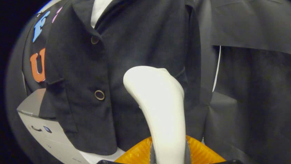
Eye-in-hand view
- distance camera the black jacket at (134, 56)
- 20.1 cm.
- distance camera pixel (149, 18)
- 18.8 cm.
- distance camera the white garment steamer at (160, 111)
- 11.5 cm.
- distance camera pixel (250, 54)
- 35.8 cm.
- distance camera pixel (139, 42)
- 19.8 cm.
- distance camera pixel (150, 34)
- 19.7 cm.
